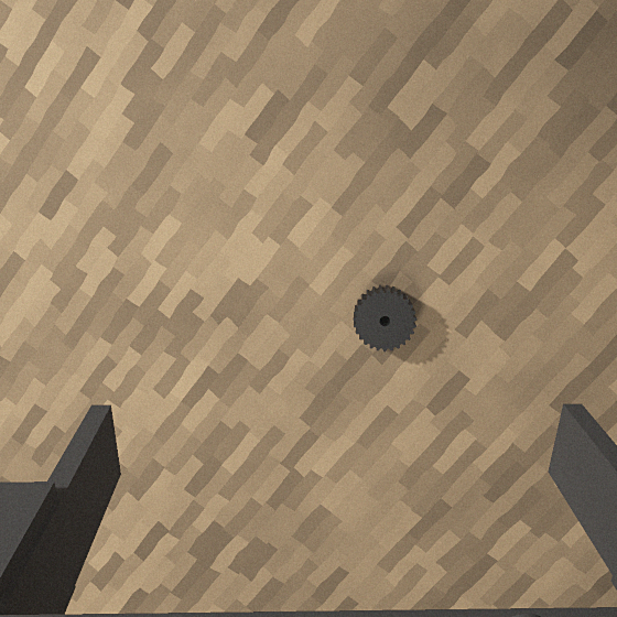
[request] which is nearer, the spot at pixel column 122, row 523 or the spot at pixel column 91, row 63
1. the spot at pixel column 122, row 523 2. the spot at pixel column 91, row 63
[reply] 2. the spot at pixel column 91, row 63
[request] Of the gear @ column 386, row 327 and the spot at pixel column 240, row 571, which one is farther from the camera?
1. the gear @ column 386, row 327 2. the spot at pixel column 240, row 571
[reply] 2. the spot at pixel column 240, row 571
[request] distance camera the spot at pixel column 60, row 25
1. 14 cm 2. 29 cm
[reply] 2. 29 cm
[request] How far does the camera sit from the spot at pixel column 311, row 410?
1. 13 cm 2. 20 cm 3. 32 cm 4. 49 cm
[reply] 3. 32 cm
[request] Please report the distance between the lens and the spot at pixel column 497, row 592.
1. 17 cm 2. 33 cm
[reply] 2. 33 cm
